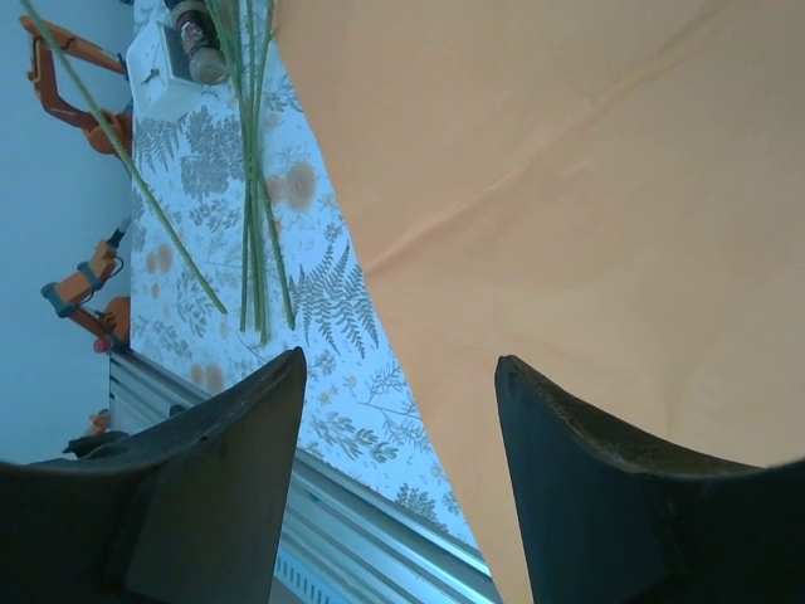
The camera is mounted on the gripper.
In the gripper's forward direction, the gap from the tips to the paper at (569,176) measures seven inches.
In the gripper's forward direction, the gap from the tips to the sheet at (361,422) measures five inches.
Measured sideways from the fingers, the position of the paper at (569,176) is four inches right.
